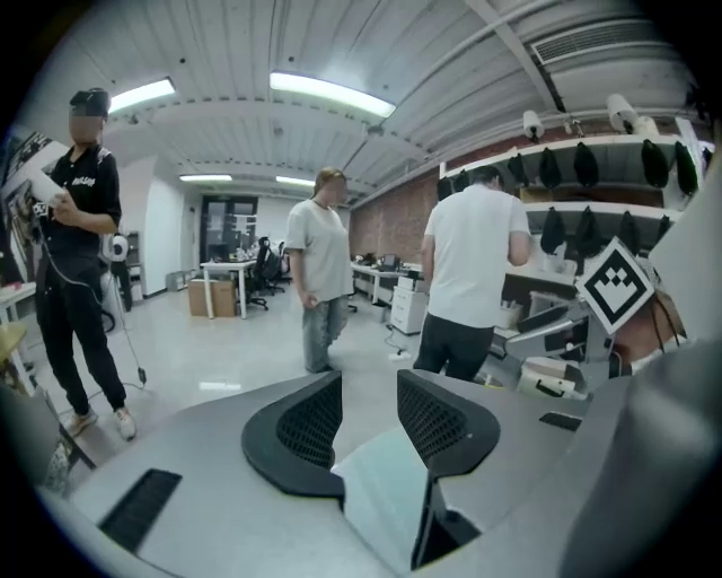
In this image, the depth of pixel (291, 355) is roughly 146 cm.
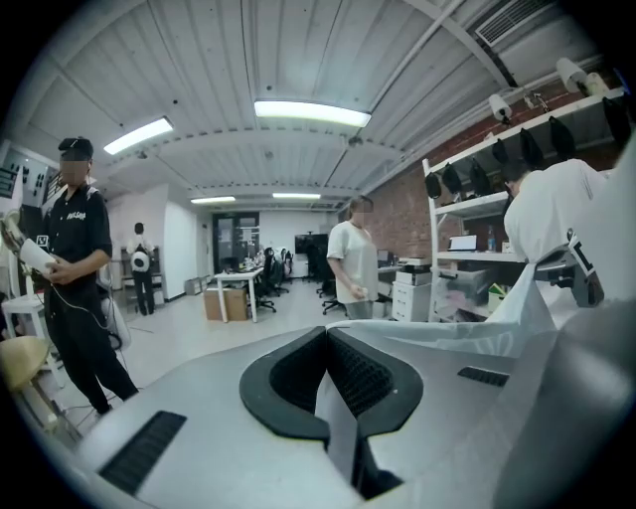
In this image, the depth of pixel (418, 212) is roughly 209 cm.
